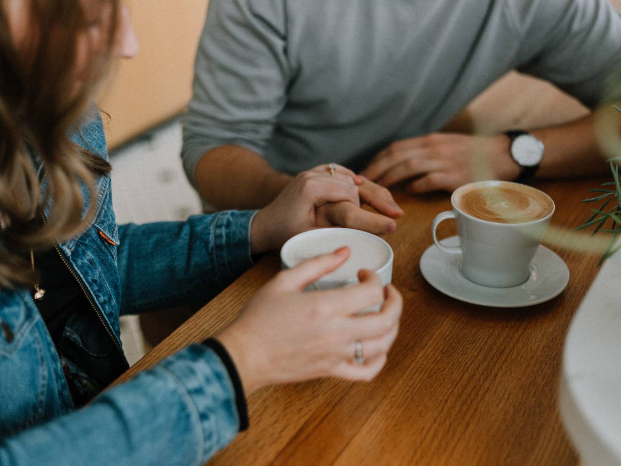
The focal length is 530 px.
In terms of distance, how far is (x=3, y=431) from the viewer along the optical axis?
0.52 metres

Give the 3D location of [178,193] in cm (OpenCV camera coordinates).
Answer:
(-70, -21, 283)

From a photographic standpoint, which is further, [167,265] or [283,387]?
[167,265]

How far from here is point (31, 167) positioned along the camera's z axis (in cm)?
55

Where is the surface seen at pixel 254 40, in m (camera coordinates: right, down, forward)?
(-0.12, -0.41, 1.13)

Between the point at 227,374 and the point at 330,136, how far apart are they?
0.92 meters

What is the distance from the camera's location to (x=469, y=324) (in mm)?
646

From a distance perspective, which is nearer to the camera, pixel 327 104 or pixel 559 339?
pixel 559 339

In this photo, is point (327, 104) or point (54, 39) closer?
point (54, 39)

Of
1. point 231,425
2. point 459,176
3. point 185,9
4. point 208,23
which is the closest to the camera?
point 231,425

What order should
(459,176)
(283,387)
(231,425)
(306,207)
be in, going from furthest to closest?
(459,176) > (306,207) > (283,387) > (231,425)

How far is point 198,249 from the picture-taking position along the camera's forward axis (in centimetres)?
85

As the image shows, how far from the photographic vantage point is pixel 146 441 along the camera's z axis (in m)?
0.44

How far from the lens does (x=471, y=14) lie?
47.0 inches

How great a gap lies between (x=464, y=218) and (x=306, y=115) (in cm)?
71

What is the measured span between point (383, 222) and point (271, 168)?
0.43 metres

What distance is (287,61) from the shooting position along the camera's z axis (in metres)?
1.18

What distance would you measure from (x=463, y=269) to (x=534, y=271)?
95 mm

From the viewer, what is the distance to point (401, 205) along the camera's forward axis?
914 millimetres

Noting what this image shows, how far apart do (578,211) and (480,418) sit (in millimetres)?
491

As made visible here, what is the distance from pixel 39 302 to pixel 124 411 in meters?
0.35

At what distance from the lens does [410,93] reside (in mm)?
1258

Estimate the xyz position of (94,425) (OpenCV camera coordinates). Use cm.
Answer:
(-18, 16, 44)
